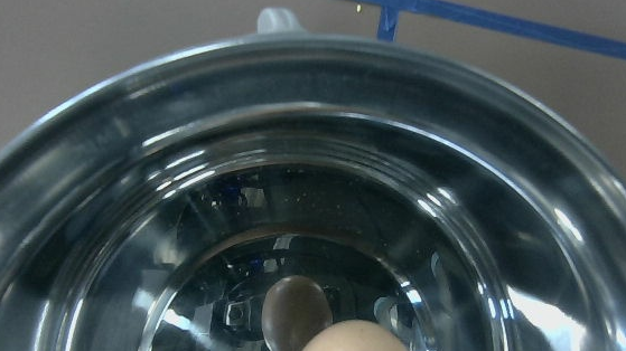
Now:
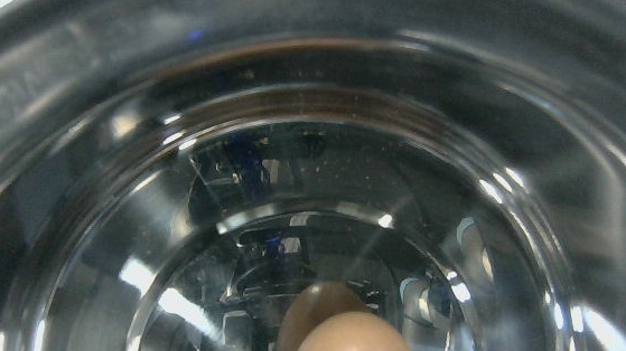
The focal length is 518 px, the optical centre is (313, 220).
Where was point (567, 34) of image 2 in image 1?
[468, 108]
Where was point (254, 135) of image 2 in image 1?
[245, 174]
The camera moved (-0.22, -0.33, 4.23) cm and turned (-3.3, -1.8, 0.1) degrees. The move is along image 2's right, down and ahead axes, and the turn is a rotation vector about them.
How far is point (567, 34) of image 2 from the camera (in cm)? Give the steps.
Same point in image 1: (468, 108)
Lens distortion: small
With the camera's turn undone = (468, 108) rotated by (3.3, 1.8, -0.1) degrees = (488, 75)
Shift in x = 488 - 567 = -79 px
Pixels from centre = 488 - 313 = 175 px
Depth = (focal length * move right - pixels from centre * move ahead) / shift = (518 * (-0.22) - 175 * 4.23) / (-79) = (-113.96 - 740.25) / (-79) = -854.21 / (-79) = 10.8 cm
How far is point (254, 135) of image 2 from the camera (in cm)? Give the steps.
Same point in image 1: (245, 174)
Lens distortion: small
With the camera's turn undone = (245, 174) rotated by (3.3, 1.8, -0.1) degrees = (261, 144)
Shift in y = 144 - 135 = 9 px, too small to triangulate
Depth: about 17.7 cm
